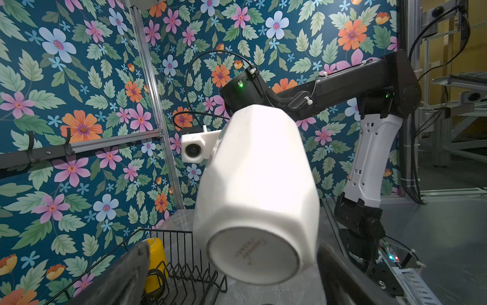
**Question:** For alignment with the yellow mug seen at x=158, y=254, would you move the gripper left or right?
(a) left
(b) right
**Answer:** (a) left

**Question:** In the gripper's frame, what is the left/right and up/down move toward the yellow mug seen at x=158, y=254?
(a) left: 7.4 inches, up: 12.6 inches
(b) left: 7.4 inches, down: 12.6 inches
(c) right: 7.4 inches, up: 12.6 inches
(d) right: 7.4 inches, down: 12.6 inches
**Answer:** (b) left: 7.4 inches, down: 12.6 inches

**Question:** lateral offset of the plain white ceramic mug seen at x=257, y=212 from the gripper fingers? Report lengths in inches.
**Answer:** Right: 0.4 inches

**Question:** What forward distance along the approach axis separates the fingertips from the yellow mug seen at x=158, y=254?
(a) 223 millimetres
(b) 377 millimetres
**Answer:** (a) 223 millimetres

